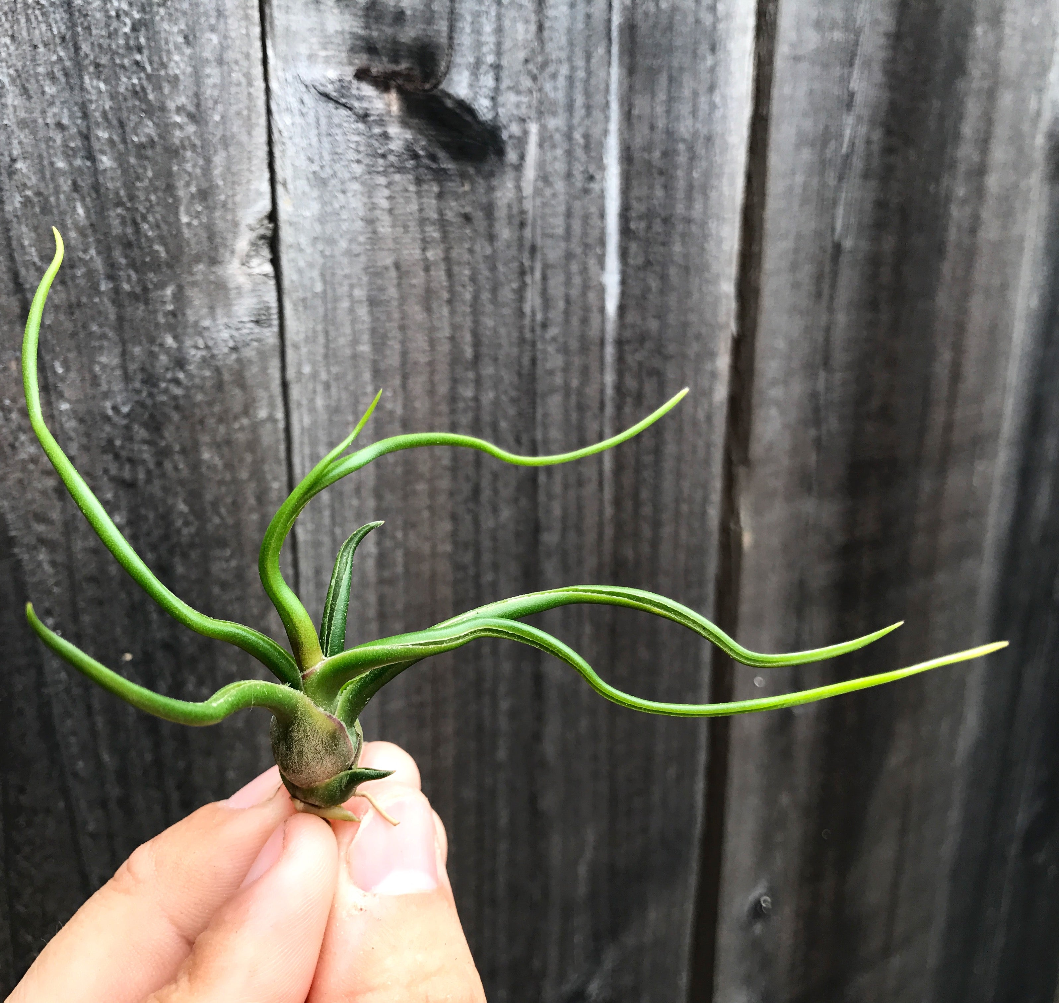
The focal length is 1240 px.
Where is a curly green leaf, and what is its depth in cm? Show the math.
Pixel: (449, 639)
Edges: (306, 681), (1005, 644)
Apparent span = √((1005 - 306)² + (681 - 644)²) = 700 px
Physical span ≈ 10.5 cm
Distance from the camera = focal length × physical span / apparent span = 1240 × 10.5 / 700 = 18.6 cm
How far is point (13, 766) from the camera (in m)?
0.242
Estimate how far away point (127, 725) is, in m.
0.250
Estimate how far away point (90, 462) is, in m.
0.234
